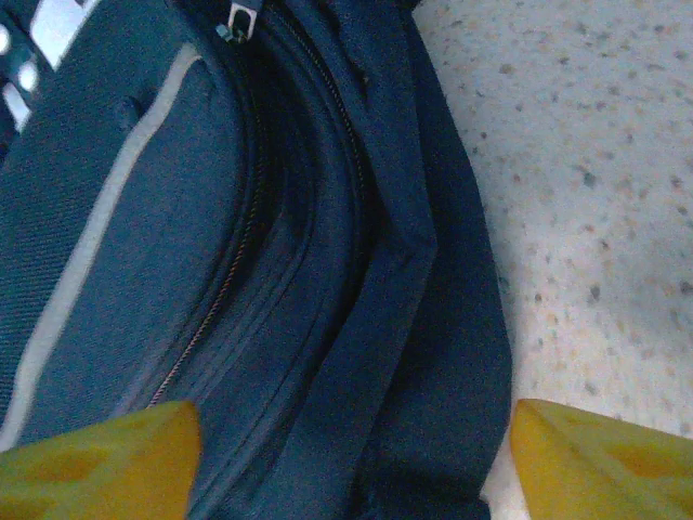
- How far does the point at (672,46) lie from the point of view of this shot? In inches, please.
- 4.1 inches
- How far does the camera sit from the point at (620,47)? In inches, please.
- 4.4 inches
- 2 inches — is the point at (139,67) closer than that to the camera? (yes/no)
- No
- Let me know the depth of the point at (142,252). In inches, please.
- 5.2 inches
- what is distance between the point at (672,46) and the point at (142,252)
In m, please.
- 0.157 metres
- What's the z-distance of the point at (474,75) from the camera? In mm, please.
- 133 millimetres
